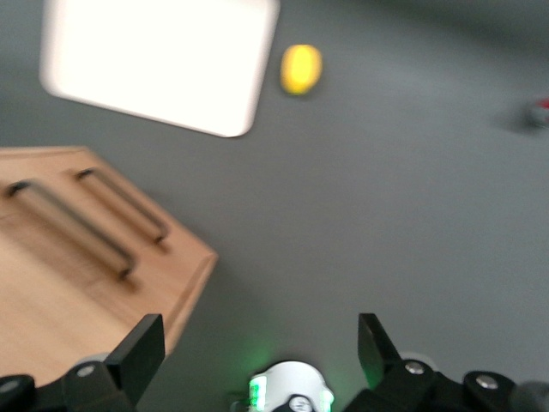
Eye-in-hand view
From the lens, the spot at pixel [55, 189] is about 0.460 m away.
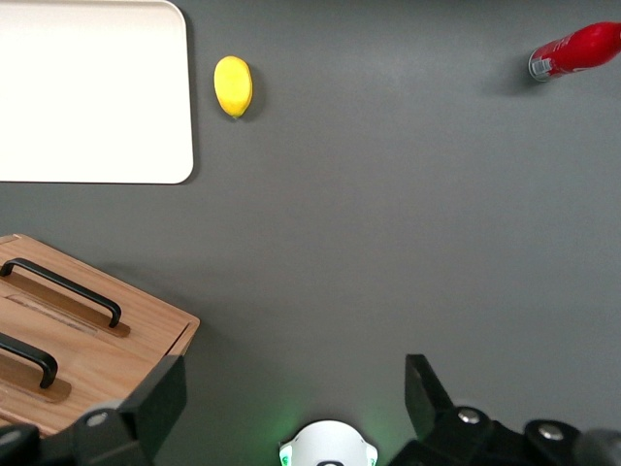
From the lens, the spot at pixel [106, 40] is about 0.560 m away.
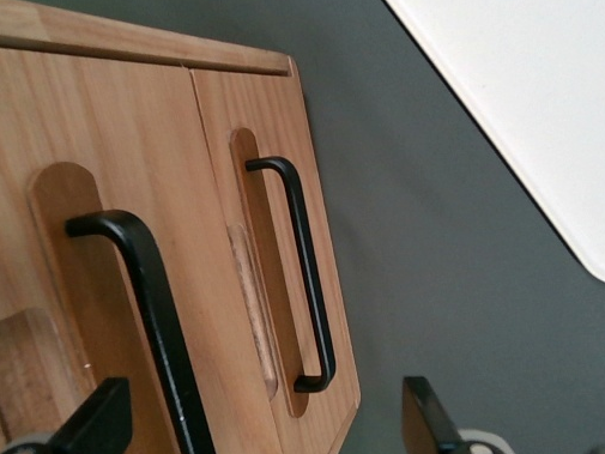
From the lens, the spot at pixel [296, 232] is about 0.298 m away.
